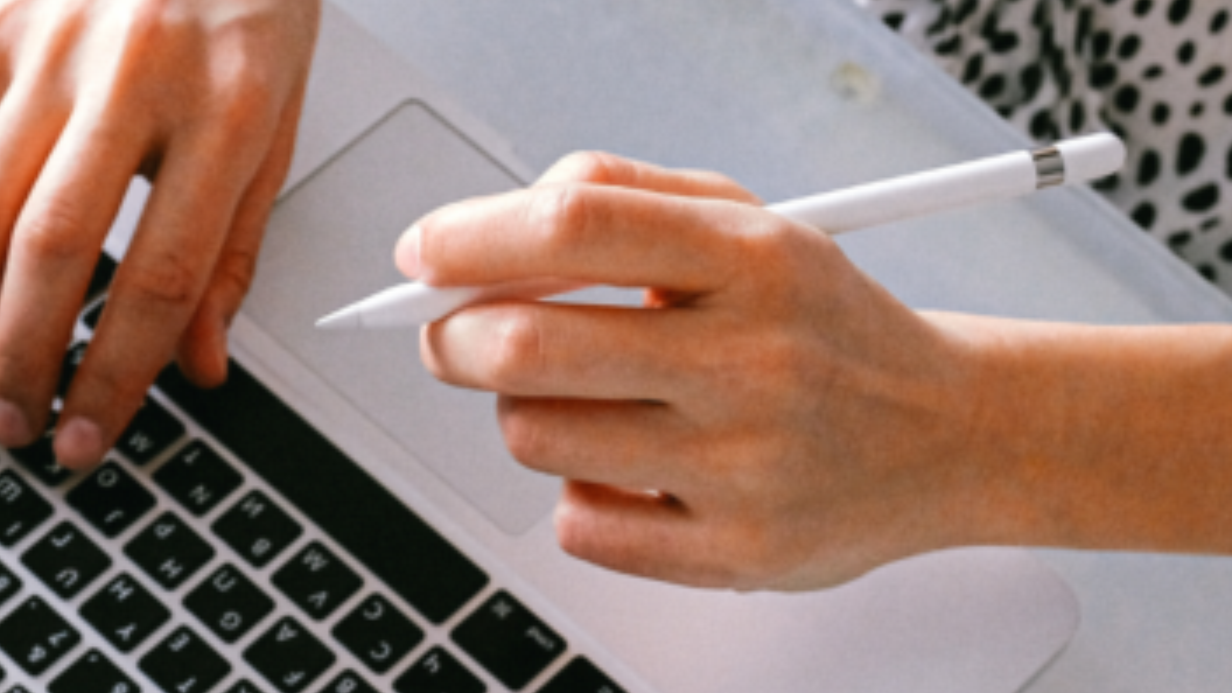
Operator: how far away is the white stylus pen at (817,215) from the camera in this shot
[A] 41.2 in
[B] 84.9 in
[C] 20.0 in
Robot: [C] 20.0 in
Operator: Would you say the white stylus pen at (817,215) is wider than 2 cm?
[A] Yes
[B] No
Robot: [B] No
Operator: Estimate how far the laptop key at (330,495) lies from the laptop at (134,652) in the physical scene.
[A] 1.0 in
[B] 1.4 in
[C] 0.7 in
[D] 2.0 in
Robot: [D] 2.0 in
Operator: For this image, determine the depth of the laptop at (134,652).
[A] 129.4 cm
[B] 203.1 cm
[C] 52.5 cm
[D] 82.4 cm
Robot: [C] 52.5 cm
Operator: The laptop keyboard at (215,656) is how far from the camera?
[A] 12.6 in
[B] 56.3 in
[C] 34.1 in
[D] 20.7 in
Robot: [D] 20.7 in
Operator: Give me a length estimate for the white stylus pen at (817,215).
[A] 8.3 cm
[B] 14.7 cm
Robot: [B] 14.7 cm
